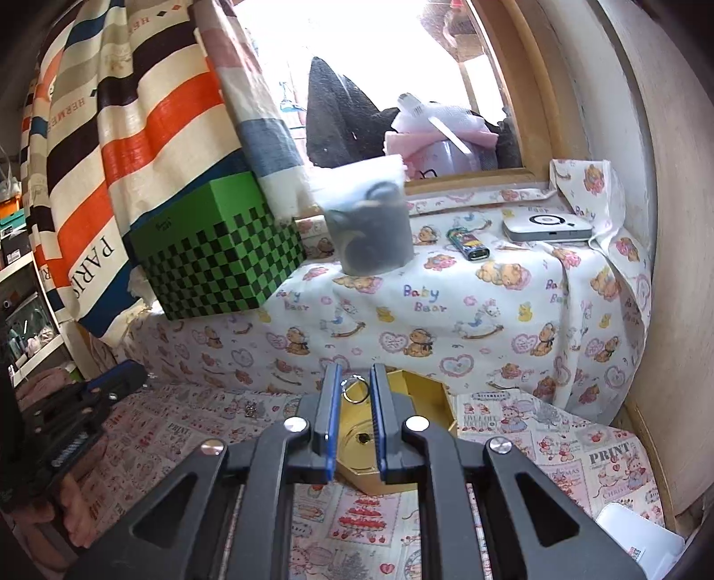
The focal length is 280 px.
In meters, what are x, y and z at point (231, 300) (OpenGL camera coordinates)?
(-0.128, 0.001, -0.263)

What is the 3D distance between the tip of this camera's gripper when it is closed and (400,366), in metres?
0.161

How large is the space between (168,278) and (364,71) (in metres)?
0.721

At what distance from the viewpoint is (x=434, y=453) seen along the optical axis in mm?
65

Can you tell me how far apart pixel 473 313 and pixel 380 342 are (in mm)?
97

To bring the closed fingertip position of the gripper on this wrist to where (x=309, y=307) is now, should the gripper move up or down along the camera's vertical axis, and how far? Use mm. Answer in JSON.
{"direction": "up", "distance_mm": 30}

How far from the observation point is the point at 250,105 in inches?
8.36

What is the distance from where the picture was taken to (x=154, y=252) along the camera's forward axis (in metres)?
0.255

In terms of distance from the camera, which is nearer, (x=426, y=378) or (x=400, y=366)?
(x=426, y=378)

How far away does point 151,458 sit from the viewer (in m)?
0.252

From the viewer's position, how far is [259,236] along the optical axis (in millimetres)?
267

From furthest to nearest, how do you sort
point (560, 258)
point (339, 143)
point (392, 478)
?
1. point (339, 143)
2. point (560, 258)
3. point (392, 478)

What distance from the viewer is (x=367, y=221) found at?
0.764 ft

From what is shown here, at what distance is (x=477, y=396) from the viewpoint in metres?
0.262

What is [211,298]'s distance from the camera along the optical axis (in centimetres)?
26.9

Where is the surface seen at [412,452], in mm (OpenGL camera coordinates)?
(17, -45, -71)

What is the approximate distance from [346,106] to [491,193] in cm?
48.2

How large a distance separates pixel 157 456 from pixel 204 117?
468 millimetres

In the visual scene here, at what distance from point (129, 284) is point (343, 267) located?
0.315 m

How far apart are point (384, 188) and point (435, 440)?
0.659 ft

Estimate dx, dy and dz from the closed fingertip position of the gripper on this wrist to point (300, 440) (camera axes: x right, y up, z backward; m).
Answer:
(-0.017, -0.005, 0.057)

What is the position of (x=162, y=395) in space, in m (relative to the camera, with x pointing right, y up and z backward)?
(-0.366, -0.179, -0.401)

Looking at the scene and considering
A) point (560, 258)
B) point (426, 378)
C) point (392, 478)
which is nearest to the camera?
point (392, 478)

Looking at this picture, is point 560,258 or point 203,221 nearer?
point 560,258

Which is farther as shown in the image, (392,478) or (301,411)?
(301,411)

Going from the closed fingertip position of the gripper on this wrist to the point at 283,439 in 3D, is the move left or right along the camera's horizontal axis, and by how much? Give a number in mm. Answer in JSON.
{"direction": "left", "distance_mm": 22}

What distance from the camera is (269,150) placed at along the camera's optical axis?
238mm
